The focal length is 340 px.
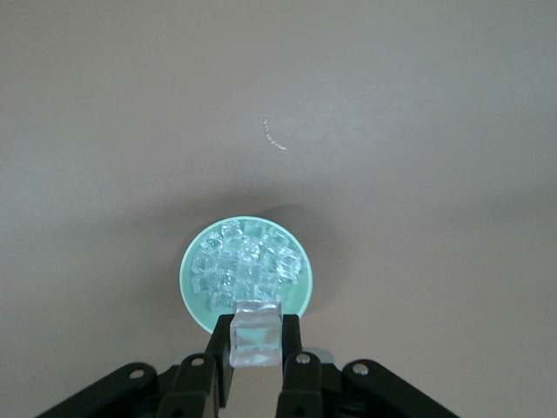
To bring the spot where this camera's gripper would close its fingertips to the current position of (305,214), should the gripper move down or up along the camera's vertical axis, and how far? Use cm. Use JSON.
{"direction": "up", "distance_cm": 5.5}

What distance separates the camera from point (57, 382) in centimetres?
41.0

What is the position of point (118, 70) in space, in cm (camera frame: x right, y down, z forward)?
(-17.4, -15.0, 35.9)

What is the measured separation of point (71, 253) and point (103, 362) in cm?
13.9

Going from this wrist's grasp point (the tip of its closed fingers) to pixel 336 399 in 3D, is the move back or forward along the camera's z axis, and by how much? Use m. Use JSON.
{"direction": "back", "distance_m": 0.058}

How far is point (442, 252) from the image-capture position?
39.2 centimetres

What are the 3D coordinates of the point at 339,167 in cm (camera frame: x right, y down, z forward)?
(6.6, -4.8, 37.6)

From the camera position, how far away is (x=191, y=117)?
36.6cm

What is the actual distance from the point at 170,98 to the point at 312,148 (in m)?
0.163

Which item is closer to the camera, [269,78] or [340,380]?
[340,380]

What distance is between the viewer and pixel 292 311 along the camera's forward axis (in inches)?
13.92

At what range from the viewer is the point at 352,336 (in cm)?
40.6

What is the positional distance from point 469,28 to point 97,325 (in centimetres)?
53.8

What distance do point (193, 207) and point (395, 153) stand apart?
234 mm

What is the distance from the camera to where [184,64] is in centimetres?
35.8

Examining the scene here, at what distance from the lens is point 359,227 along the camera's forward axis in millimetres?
386

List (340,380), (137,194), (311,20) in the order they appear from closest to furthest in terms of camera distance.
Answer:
(340,380), (311,20), (137,194)

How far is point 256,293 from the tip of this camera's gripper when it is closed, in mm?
200

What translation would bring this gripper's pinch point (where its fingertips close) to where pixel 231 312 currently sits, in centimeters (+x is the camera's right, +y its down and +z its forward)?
(-4.2, 5.0, 19.9)

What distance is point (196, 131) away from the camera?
1.210 feet

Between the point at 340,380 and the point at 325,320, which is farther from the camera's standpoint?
the point at 325,320

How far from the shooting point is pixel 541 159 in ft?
1.239

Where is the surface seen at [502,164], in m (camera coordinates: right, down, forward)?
(0.251, -0.052, 0.378)

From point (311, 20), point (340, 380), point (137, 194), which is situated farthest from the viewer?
point (137, 194)

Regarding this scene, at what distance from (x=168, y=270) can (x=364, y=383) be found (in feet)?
1.081

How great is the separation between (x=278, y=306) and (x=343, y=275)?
0.246m

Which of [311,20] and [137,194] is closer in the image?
[311,20]
